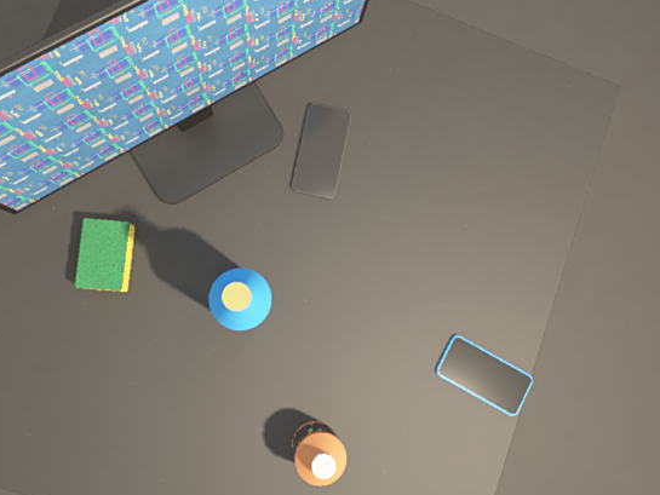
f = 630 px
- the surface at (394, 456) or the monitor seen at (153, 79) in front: The monitor seen at (153, 79)
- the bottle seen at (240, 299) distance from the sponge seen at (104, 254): 34 cm
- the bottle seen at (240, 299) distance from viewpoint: 66 cm
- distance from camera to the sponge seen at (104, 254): 91 cm
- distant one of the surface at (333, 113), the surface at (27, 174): The surface at (333, 113)
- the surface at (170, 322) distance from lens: 95 cm
